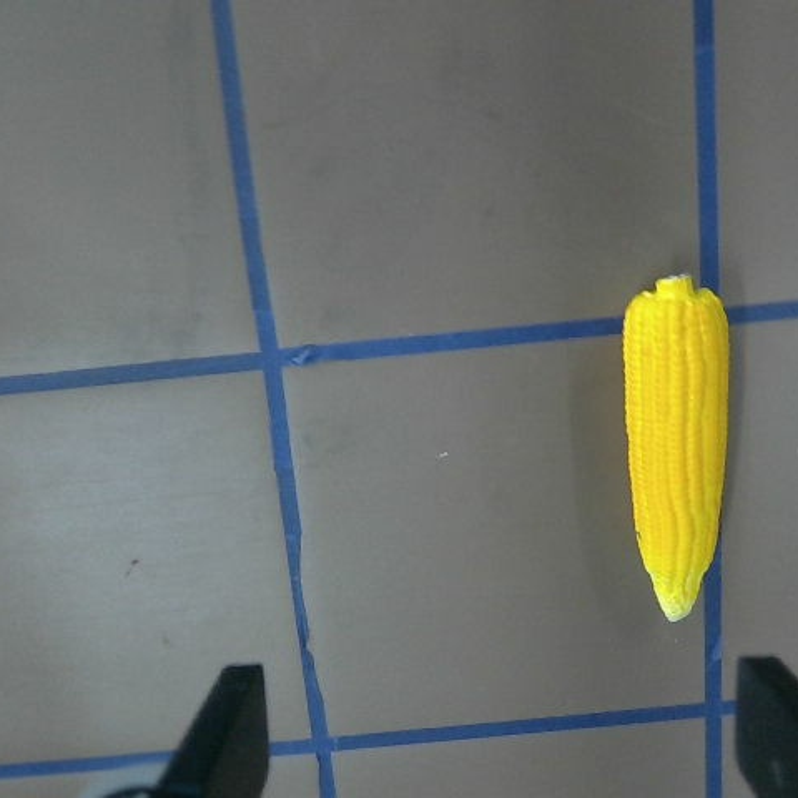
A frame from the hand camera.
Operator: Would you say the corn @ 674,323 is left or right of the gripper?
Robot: right
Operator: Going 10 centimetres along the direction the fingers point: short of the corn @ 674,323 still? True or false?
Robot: true
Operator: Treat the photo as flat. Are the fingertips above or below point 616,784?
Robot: above
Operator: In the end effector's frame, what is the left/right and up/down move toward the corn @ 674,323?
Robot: right by 9.9 centimetres and up by 7.3 centimetres
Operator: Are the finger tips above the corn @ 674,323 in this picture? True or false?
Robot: false
